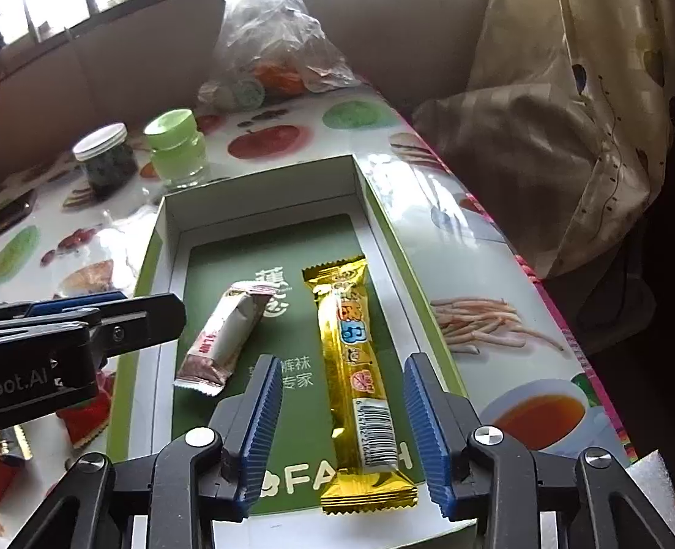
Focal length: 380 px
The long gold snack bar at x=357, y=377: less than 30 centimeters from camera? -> Yes
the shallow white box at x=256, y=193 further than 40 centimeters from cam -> No
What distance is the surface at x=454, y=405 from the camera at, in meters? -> 0.089 meters
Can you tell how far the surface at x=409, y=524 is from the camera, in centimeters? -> 12.5 centimeters
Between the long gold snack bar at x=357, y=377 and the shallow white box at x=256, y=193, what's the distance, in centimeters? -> 17.1 centimeters
